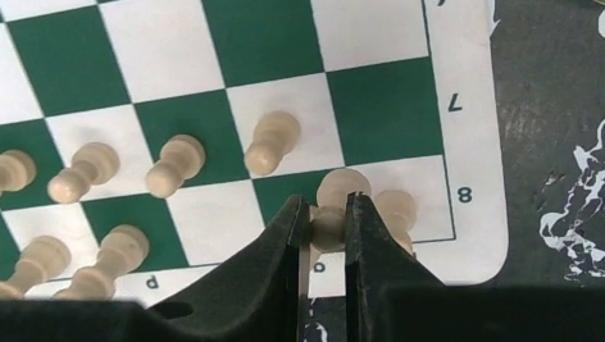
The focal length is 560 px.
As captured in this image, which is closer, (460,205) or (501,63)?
(501,63)

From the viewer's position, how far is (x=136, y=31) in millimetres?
198

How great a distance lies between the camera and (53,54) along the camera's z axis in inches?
8.20

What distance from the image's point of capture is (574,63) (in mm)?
176

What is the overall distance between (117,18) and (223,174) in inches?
2.67

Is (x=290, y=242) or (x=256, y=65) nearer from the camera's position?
(x=290, y=242)

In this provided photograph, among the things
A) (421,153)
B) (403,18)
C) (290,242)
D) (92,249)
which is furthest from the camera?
(92,249)

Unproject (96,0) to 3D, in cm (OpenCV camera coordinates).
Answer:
(-7.0, -5.9, 19.5)

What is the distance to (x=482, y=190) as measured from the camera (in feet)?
0.663

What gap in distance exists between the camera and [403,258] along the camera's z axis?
9.7 centimetres

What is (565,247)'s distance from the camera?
20.8 cm

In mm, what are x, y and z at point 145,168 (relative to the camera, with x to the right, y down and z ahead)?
(-60, -1, 224)

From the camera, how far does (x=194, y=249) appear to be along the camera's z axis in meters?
0.237

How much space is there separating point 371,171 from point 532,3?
8.1 cm

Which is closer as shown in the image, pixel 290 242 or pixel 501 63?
pixel 290 242

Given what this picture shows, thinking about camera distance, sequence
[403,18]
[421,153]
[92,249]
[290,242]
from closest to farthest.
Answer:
[290,242] < [403,18] < [421,153] < [92,249]

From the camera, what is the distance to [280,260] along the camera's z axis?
98 millimetres

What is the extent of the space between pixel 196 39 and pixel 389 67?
67mm

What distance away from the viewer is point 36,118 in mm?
222

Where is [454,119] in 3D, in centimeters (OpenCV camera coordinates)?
(5.4, -1.8, 19.2)

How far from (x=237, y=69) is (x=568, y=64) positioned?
4.47 inches

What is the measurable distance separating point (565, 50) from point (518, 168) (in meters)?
0.046

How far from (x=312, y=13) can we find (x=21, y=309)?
0.162 meters
